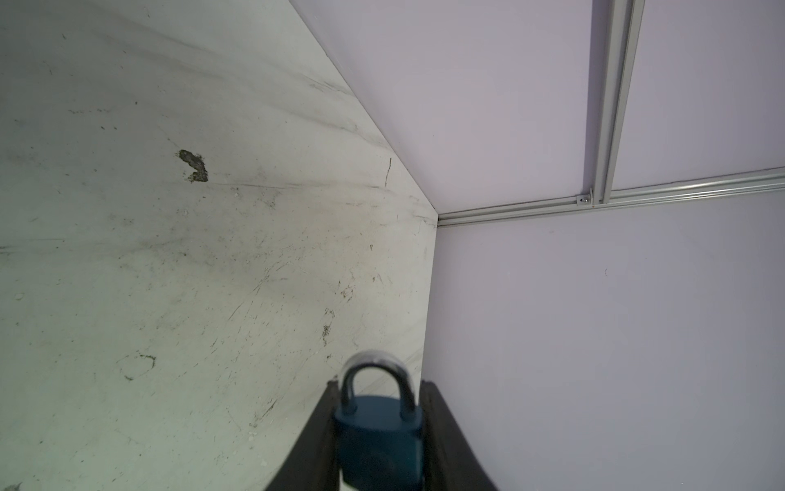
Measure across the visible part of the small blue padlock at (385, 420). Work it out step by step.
Physical span ≈ 2.4 cm
Edges: (336, 422), (422, 419)
Span in pixels = √((422 - 336)² + (422 - 419)²) = 86 px
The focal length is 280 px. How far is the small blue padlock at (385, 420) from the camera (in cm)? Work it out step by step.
Depth = focal length · physical span / span in pixels = 280 · 2.4 / 86 = 7.8 cm
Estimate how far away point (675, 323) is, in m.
0.516
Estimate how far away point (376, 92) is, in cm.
51.2
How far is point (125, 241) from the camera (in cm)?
22.3
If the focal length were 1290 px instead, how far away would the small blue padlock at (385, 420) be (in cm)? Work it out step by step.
Depth = focal length · physical span / span in pixels = 1290 · 2.4 / 86 = 36.0 cm
